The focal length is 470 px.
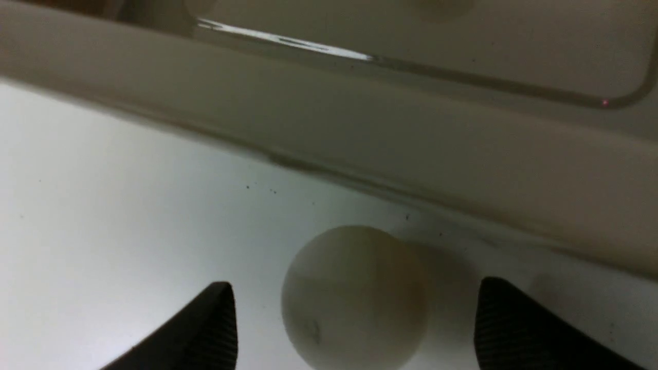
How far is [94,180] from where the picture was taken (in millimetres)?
183

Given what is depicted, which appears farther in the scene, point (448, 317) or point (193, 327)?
point (448, 317)

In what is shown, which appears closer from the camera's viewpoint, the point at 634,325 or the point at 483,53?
the point at 634,325

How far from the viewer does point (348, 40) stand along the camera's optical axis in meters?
0.17

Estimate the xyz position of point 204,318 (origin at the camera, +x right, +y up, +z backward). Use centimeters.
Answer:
(-2.8, -2.6, -9.6)

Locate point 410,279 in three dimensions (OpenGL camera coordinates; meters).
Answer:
(0.018, -0.021, -0.115)

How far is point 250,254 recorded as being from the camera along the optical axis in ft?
0.53

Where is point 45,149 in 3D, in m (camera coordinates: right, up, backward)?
(-0.121, 0.018, -0.193)

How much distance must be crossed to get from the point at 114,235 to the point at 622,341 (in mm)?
170

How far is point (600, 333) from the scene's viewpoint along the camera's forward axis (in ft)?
0.43

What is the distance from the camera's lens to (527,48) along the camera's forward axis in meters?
0.16

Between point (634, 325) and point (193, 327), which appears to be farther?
point (634, 325)

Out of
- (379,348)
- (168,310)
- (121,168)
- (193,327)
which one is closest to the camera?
(193,327)

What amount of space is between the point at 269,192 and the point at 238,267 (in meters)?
0.03

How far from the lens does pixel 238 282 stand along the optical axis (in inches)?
6.23

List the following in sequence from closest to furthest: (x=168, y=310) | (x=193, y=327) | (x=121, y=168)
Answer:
1. (x=193, y=327)
2. (x=168, y=310)
3. (x=121, y=168)

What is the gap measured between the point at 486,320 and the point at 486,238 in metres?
0.04

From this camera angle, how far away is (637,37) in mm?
150

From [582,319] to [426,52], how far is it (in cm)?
9.8

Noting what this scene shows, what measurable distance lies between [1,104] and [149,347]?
180 mm

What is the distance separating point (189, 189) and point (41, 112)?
0.273 feet

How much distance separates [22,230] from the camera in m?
0.18

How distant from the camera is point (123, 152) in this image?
0.18 meters
